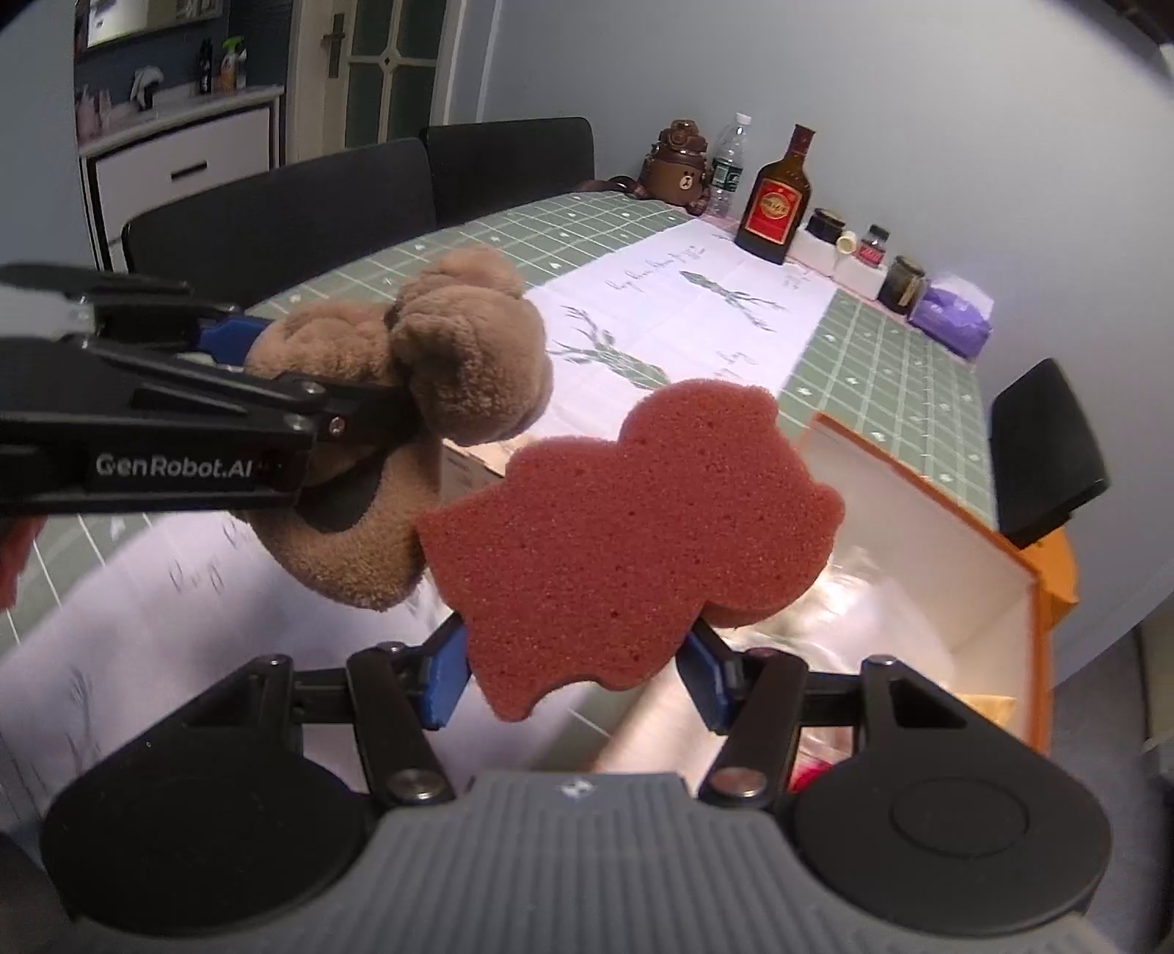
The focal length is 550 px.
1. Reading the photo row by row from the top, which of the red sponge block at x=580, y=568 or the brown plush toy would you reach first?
the brown plush toy
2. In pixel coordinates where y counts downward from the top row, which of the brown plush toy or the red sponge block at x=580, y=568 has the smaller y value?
the brown plush toy
